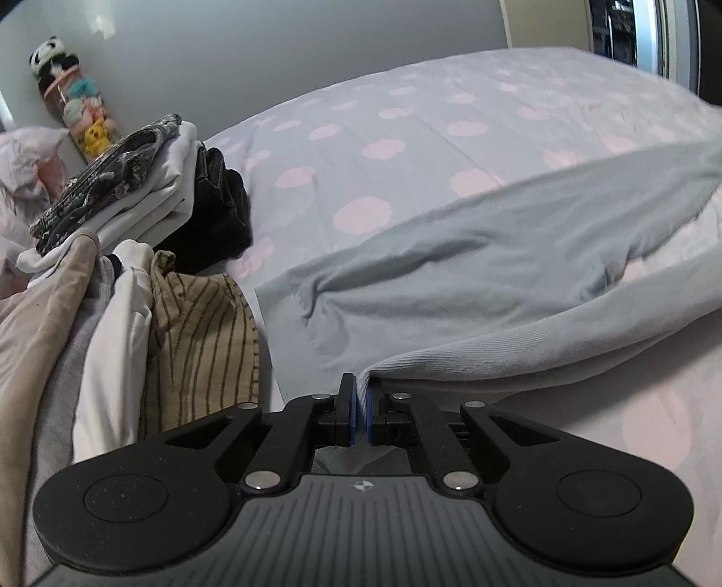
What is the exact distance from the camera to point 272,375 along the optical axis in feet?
0.913

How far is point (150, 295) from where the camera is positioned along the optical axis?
22.9 cm

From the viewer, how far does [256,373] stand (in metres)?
0.254

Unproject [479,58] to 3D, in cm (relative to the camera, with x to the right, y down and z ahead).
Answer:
(37.9, -78.2, 83.0)

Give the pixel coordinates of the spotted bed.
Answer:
(406, 136)

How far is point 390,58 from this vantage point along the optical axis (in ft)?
4.723

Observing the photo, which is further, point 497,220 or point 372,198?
point 372,198

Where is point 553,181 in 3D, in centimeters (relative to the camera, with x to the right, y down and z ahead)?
(23.7, -14.8, 35.0)

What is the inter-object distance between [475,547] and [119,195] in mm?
375

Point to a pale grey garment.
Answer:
[474,253]

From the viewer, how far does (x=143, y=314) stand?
205mm

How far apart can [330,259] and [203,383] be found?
0.166 meters

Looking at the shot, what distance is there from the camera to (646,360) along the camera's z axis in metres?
0.189

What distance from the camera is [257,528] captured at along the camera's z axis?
4.6cm

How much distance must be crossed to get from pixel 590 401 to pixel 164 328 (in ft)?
1.036

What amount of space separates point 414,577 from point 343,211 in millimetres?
396

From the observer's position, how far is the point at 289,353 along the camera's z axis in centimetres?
27.7

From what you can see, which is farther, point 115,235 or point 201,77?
point 201,77
